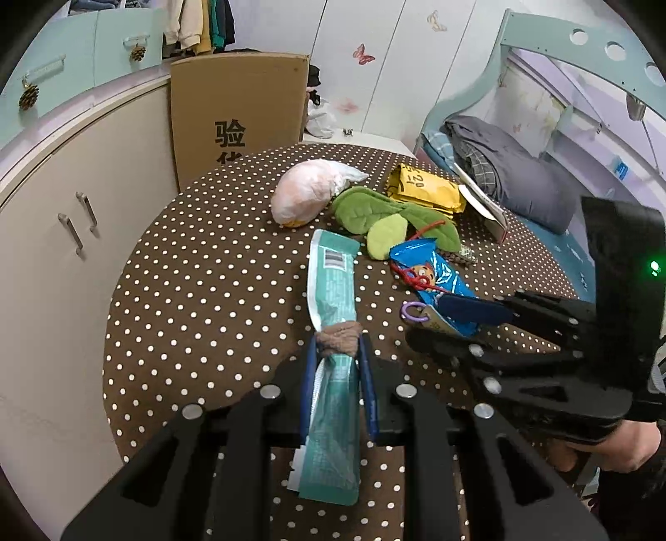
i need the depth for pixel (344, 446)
8.3 centimeters

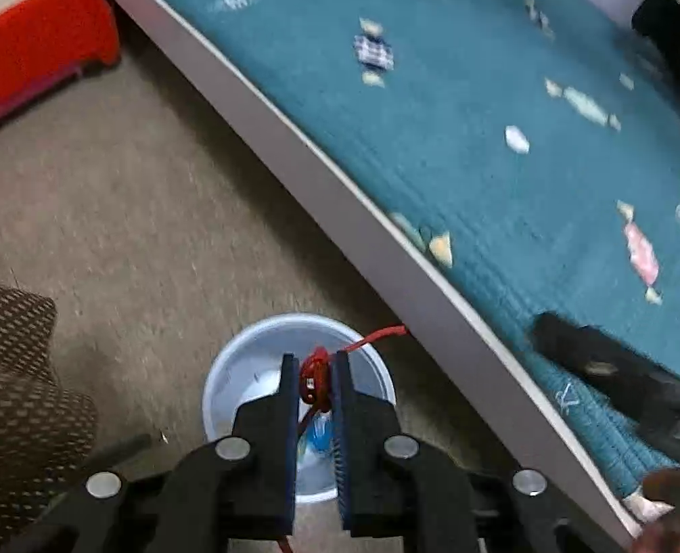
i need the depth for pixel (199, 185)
88.3 centimeters

